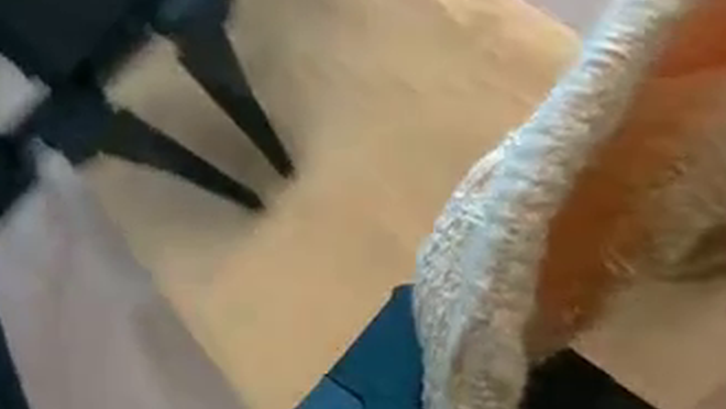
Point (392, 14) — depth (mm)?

309

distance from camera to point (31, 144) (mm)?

273

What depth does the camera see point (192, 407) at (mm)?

307

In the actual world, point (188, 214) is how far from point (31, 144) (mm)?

77

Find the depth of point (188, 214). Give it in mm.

330

